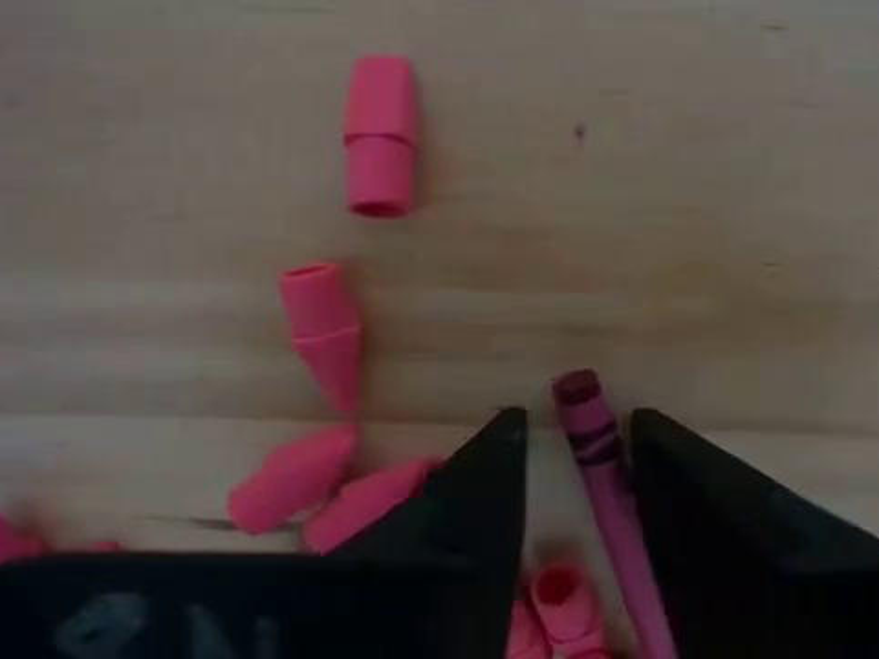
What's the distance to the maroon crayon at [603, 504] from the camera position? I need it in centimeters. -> Looks like 9.9 cm.
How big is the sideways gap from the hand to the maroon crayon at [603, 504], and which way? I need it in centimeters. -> It's 0.2 cm to the right.
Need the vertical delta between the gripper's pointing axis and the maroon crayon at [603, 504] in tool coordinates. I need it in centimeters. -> That's 0.5 cm down, gripper frame.
